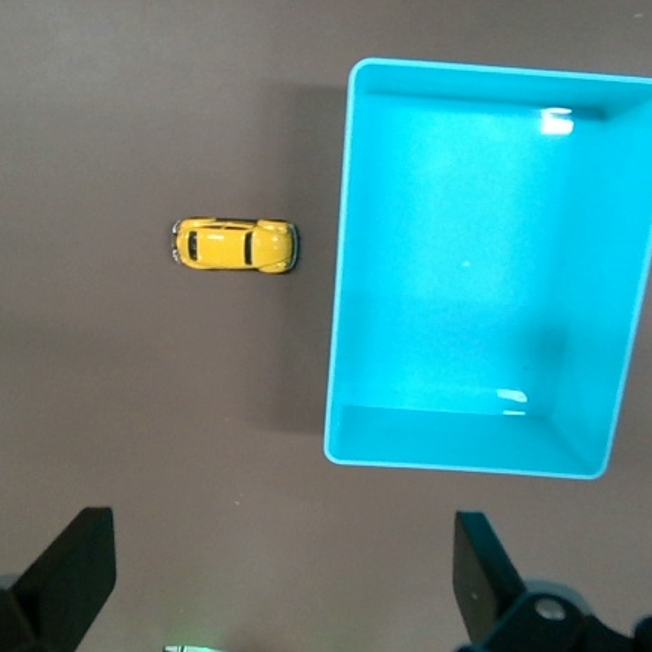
If someone blew on the turquoise bin near (502, 190) from the side facing the middle of the photo, which way would it drift in the image, right or left? -> right
If the turquoise bin near (502, 190) were pushed sideways toward the image's nearest edge, would it go right or left? -> right
